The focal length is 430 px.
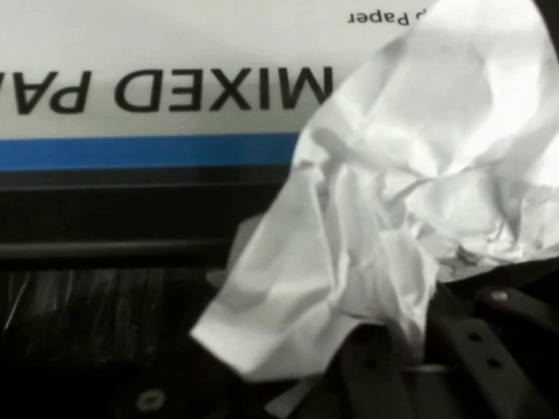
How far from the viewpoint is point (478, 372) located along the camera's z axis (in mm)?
84

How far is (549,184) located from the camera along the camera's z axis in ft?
0.376

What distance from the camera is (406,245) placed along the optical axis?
114 mm

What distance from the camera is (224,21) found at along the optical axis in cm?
15.7

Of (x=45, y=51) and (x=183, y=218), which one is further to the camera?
(x=45, y=51)

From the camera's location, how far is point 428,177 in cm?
11.6

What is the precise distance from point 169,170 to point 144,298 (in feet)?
1.282

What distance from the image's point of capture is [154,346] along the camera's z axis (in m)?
0.469

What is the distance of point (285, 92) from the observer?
0.141m

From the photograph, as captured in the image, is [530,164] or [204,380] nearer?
[204,380]

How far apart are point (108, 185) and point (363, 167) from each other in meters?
0.073

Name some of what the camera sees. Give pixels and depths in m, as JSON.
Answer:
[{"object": "blue-and-white label", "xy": [141, 128], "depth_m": 0.134}]

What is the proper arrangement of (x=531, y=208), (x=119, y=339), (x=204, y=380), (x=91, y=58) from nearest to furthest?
(x=204, y=380) → (x=531, y=208) → (x=91, y=58) → (x=119, y=339)

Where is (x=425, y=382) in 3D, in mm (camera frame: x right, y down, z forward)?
(30, 36, 89)

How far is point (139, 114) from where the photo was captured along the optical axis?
0.136m

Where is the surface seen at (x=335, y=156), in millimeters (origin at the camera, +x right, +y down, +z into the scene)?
(15, -14, 114)

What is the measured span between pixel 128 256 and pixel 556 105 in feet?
0.407

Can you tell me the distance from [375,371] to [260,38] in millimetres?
118
